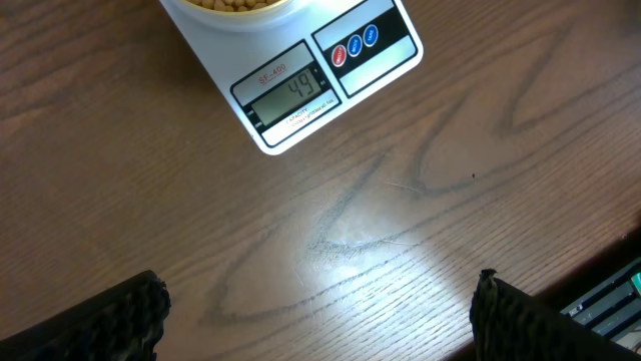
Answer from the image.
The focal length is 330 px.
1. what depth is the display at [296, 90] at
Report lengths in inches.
9.8
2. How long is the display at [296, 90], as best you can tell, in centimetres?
5.1
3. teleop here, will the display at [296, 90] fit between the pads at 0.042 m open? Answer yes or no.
Yes
